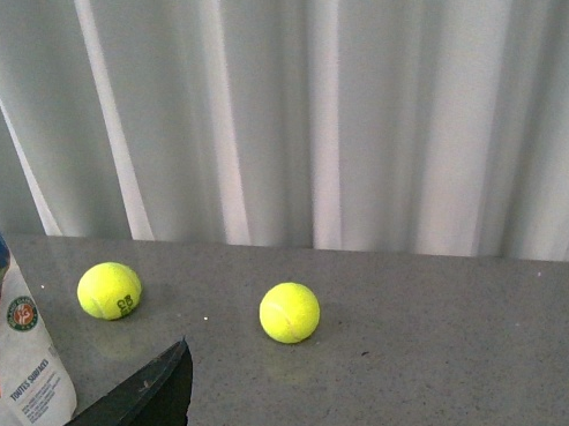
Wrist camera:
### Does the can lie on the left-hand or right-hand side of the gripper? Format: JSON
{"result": "left"}

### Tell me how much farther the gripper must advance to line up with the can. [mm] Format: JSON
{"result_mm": 184}

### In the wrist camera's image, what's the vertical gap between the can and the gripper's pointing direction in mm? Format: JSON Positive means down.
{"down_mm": 204}

